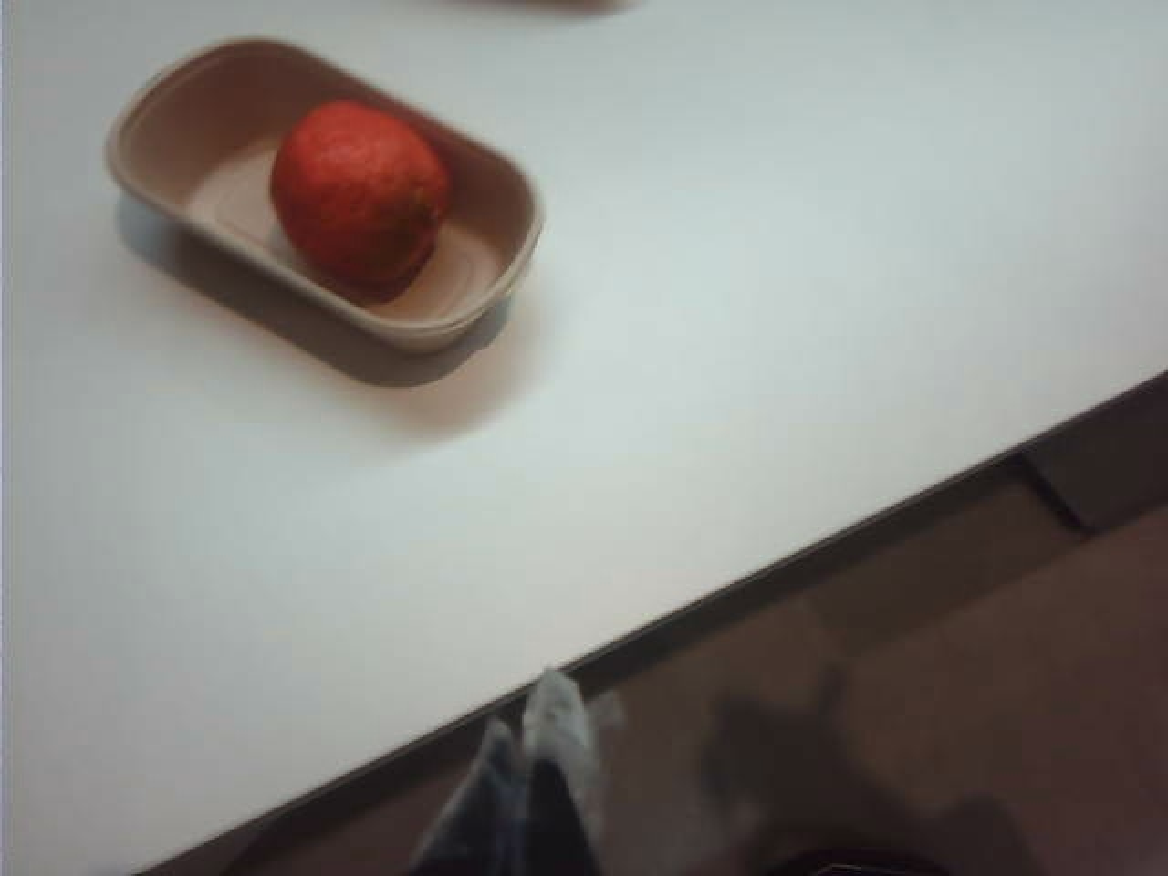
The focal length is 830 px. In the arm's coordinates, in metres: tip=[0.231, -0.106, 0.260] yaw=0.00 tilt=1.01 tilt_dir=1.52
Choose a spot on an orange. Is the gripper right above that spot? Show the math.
Orange: at (358, 181)
Where the gripper would land: (513, 858)
Offset right in the picture ≈ -0.081 m
Offset up in the picture ≈ 0.246 m
Picture right, in the arm's axes = (cos(yaw), sin(yaw)) = (cos(0.00), sin(0.00)) = (1.000, 0.000)
Picture up, in the arm's axes = (-sin(yaw), cos(yaw)) = (0.000, 1.000)
Move = offset right × picture right + offset up × picture up = -0.081 × (1.000, 0.000) + 0.246 × (0.000, 1.000) = (-0.081, 0.246) m
Goal = tip + move = (0.231, -0.106) + (-0.081, 0.246) = (0.150, 0.140) m
Length of the move = √((-0.081)² + 0.246²) = 0.259 m
Lined up (within 0.02 m)? 0.259 ≥ 0.02, so no
